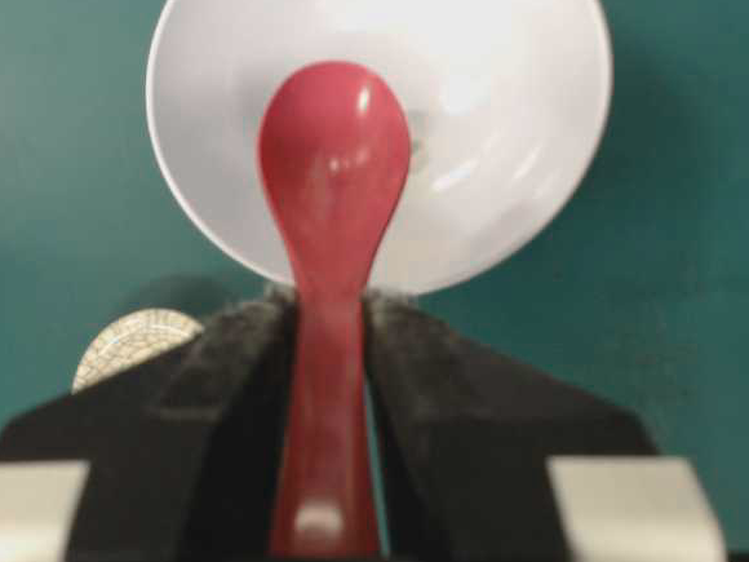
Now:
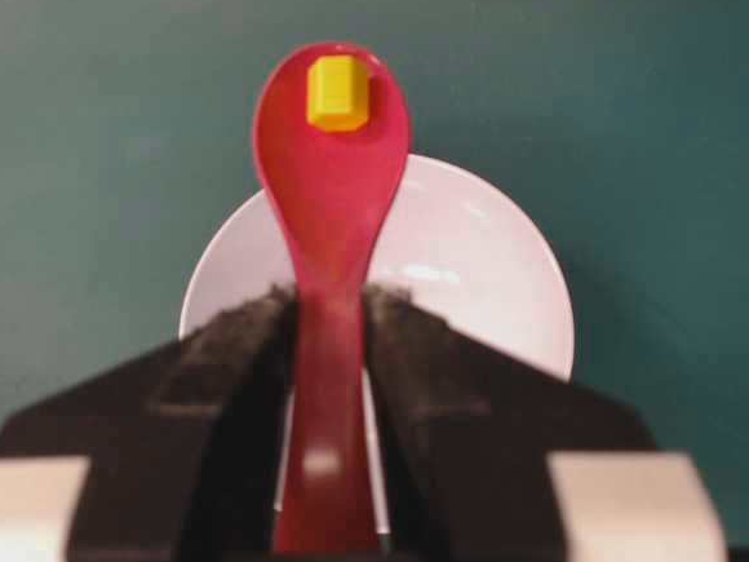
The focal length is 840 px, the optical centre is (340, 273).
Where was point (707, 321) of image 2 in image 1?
out of view
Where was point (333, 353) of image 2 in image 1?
moved
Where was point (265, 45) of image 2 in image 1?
out of view
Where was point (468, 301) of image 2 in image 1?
[488, 57]
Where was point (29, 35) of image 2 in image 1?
out of view
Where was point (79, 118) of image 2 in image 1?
out of view
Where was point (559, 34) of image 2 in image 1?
out of view
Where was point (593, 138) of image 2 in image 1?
out of view
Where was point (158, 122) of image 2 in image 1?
out of view
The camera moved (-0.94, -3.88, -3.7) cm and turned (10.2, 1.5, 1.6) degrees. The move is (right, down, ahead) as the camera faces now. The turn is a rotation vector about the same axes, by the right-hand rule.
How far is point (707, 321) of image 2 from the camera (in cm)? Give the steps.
In image 1: out of view, so can't triangulate
Estimated depth ≈ 37.2 cm
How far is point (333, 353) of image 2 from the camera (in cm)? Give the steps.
In image 1: it moved, so can't triangulate
Estimated depth ≈ 16.0 cm
